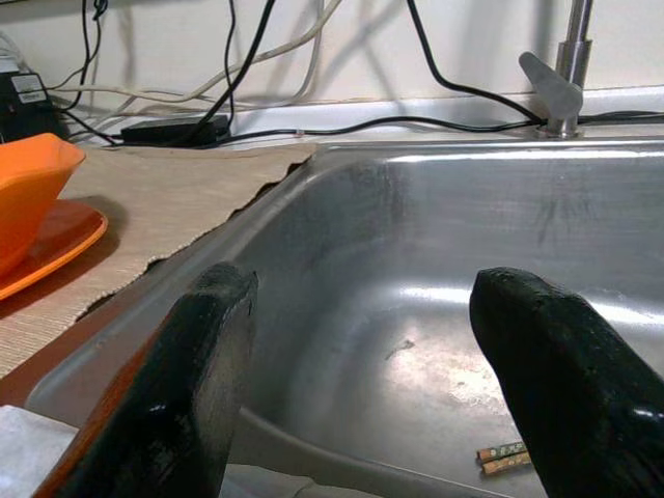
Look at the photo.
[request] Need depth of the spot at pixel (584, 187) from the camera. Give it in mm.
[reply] 399 mm.
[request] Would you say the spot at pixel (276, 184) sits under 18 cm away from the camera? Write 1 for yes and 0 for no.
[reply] 0
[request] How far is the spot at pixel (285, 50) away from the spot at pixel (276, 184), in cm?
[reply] 19.2 cm.
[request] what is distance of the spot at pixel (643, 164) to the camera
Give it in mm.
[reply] 377 mm.
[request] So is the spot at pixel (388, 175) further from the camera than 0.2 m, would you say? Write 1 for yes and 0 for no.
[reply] 1
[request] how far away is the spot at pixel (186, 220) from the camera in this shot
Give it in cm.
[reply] 29.8 cm.
